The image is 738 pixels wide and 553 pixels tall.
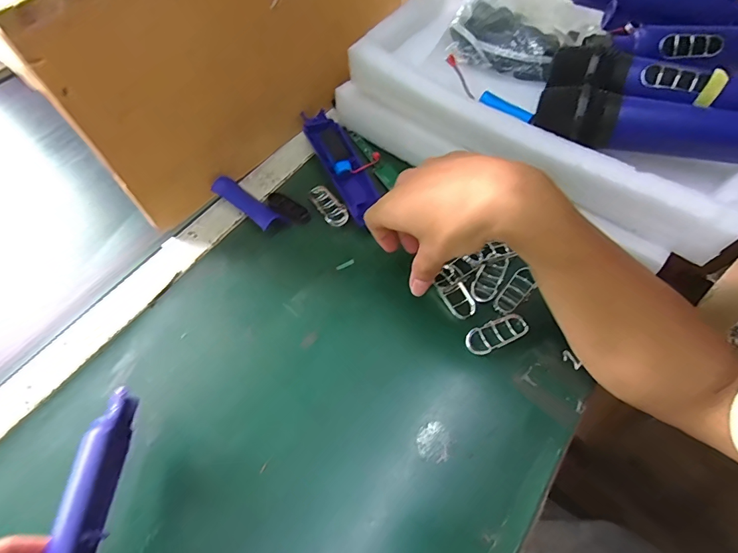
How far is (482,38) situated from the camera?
395 mm

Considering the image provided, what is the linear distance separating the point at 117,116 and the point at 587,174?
36.3 cm

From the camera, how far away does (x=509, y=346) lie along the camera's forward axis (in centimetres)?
33.7

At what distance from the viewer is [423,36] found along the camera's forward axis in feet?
1.331

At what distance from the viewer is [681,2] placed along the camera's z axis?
1.279 ft

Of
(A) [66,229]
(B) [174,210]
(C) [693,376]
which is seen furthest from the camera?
(A) [66,229]

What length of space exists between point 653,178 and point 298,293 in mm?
293

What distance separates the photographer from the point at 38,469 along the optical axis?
31.1 cm

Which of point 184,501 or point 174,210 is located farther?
point 174,210

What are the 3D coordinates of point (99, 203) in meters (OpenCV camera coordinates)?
(-0.332, -0.090, 0.526)

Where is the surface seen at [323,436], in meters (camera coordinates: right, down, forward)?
(-0.033, 0.118, 0.310)

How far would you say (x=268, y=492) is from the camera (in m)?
0.293

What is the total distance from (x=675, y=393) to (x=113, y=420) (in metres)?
0.379

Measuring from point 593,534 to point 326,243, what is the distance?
0.413 meters

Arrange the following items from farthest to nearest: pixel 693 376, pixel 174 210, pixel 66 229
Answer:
pixel 66 229 > pixel 174 210 > pixel 693 376

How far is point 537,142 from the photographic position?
0.329m

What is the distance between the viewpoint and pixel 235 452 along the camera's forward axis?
12.18 inches

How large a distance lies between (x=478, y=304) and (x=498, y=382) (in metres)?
0.069

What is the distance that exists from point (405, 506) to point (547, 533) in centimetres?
25.7

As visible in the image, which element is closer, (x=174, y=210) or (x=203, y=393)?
(x=203, y=393)

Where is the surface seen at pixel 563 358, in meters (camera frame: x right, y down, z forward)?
(0.155, 0.065, 0.330)

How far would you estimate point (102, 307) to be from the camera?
0.377 m

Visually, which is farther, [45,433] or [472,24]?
[472,24]
